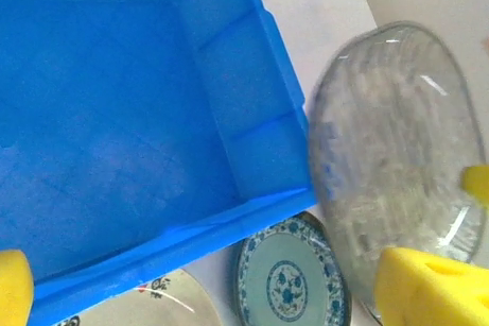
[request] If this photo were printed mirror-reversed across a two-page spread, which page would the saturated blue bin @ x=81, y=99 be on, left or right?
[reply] right
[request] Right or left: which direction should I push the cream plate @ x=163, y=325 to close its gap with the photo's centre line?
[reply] right
